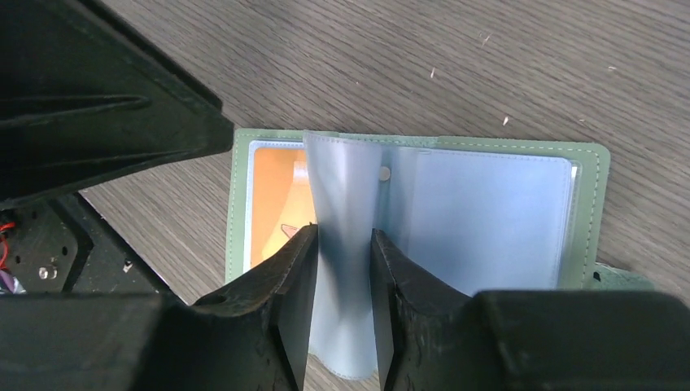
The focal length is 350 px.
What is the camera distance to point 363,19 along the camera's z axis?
0.506 ft

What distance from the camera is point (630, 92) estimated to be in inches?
4.69

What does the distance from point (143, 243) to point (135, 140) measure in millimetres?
118

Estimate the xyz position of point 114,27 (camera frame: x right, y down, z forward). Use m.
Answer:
(-0.078, -0.057, 0.117)

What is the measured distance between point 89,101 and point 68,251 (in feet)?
0.572

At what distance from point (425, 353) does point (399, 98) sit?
0.116 m

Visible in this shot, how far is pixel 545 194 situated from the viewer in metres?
0.126

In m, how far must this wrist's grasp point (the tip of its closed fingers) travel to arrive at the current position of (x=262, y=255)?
0.046

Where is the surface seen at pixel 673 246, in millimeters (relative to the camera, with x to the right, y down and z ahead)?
(109, 17, 117)

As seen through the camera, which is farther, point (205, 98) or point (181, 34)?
point (181, 34)

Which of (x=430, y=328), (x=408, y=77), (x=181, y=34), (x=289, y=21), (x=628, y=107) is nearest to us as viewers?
(x=430, y=328)

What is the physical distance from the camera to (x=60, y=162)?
112mm

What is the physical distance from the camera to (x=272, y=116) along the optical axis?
0.574ft

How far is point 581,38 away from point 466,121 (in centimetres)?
4.7

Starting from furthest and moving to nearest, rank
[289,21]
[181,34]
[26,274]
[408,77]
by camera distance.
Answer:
1. [26,274]
2. [181,34]
3. [289,21]
4. [408,77]

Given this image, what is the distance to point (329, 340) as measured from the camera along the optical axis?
0.523ft

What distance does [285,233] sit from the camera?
6.55 inches

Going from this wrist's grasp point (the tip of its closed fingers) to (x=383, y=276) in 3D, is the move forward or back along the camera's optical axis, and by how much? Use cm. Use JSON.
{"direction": "back", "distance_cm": 5.5}

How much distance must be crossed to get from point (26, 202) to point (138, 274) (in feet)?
0.436

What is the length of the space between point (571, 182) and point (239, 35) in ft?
0.544

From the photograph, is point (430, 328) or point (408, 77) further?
point (408, 77)

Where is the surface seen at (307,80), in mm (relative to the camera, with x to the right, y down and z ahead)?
(-19, -55, 166)

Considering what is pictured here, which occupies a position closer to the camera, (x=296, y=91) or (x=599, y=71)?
(x=599, y=71)

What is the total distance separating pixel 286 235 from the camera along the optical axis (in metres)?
0.166

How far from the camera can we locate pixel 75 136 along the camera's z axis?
4.36 inches

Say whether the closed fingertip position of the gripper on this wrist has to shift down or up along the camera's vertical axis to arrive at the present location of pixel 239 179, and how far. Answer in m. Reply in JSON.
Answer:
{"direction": "up", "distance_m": 0.026}

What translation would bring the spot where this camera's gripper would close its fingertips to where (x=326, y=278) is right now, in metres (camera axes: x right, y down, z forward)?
(-0.006, 0.019, 0.004)
